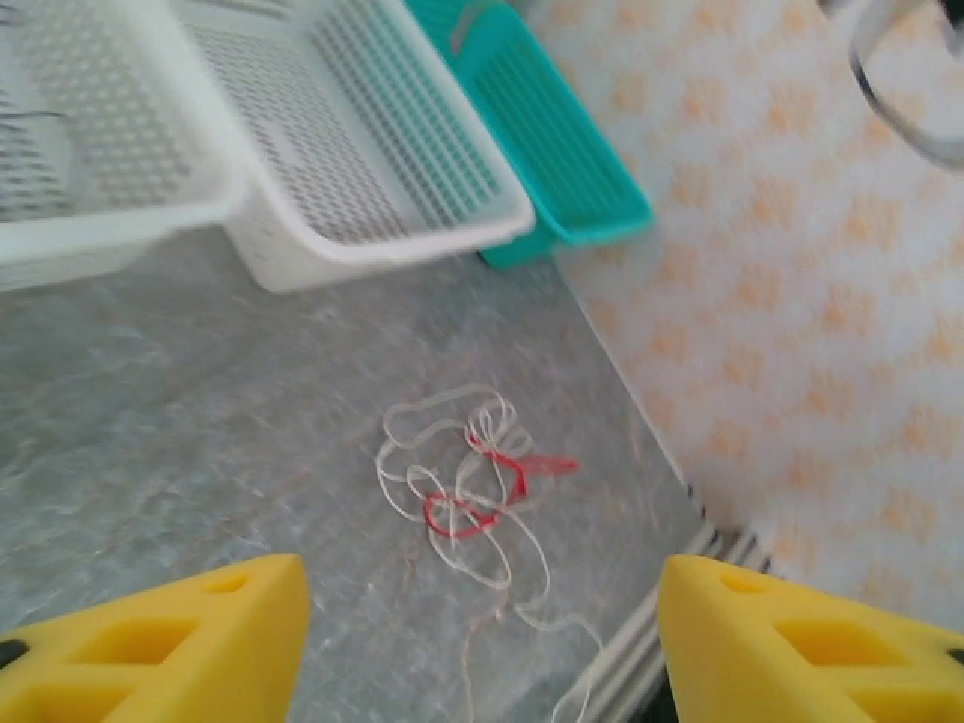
- forward distance from the gripper tips along the gripper's pointing direction to the white basket seen at (112, 166): 0.297m
- sideways alignment to the white basket seen at (112, 166): 0.224m to the left
